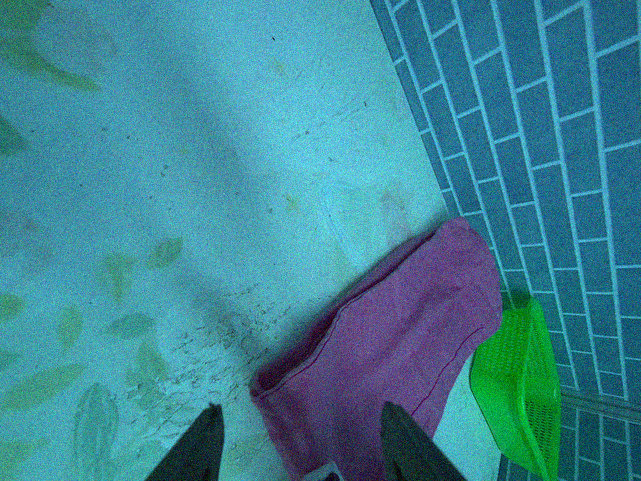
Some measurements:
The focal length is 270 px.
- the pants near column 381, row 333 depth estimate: 350 millimeters
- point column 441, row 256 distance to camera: 470 millimeters
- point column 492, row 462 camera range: 654 millimeters
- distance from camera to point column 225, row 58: 254 millimeters
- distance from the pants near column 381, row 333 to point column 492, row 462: 601 millimeters
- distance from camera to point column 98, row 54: 183 millimeters
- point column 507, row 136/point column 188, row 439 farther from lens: Point column 507, row 136
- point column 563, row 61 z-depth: 407 millimeters
